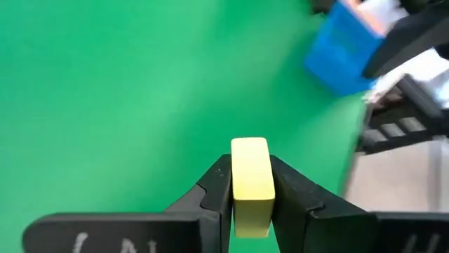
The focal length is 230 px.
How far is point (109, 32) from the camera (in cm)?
24.8
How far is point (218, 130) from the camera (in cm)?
26.9
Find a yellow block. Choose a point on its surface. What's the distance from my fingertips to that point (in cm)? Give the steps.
Where the fingertips would meet: at (247, 168), depth ≈ 11.0 cm
Yellow block: at (250, 184), depth ≈ 8.2 cm
Ahead = object depth − fingertip depth = 8.2 − 11.0 = -2.8 cm
Right of the fingertips ≈ -0.1 cm
Down from the fingertips ≈ 0.1 cm
Distance = √(ahead² + right² + down²) = √((-2.8)² + (-0.1)² + 0.1²) = 2.8 cm
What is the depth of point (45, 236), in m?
0.036
